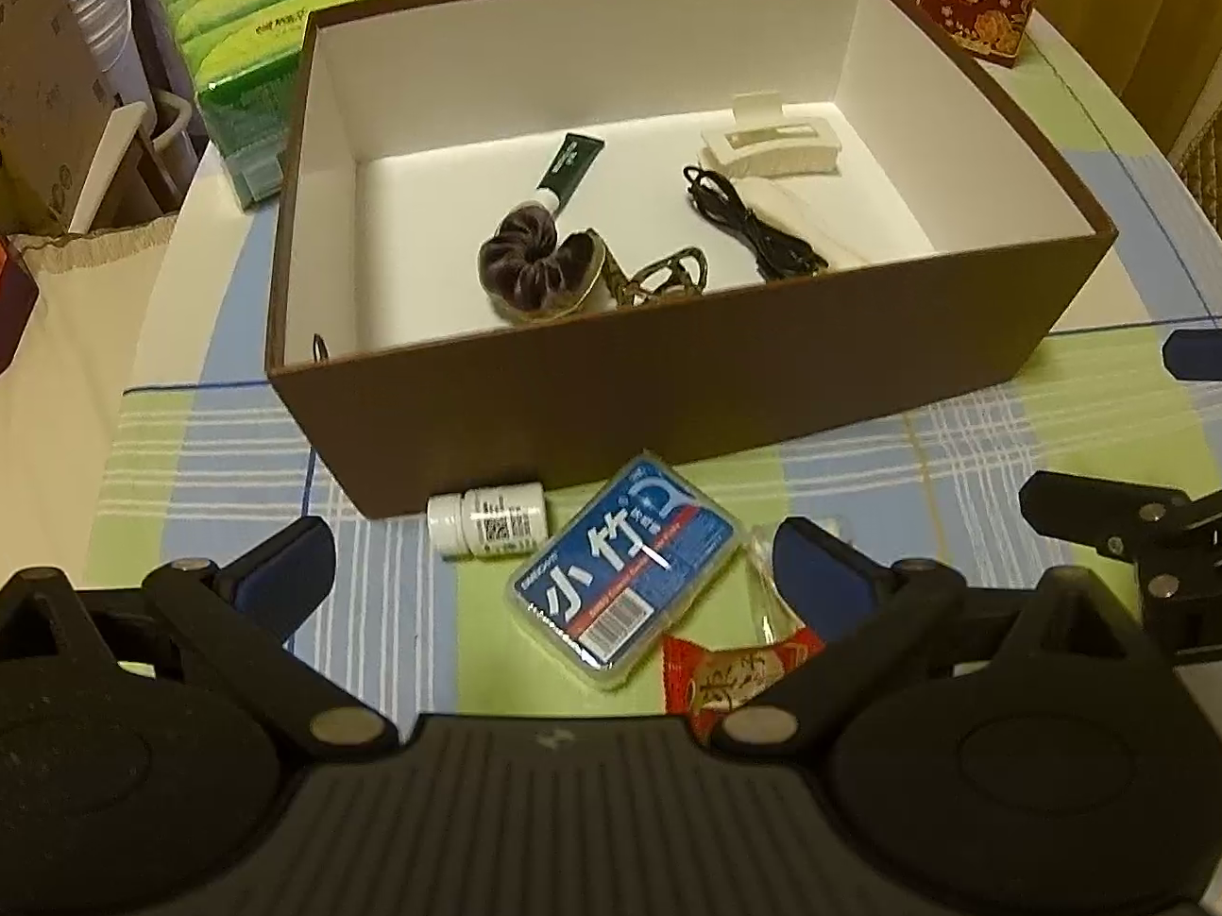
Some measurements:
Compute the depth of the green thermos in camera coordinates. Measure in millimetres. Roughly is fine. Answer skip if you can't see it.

skip

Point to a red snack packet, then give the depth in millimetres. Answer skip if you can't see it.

[736, 673], 224 millimeters

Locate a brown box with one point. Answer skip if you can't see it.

[693, 395]

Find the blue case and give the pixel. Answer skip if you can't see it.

[627, 569]

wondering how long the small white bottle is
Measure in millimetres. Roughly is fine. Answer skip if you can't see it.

48 millimeters

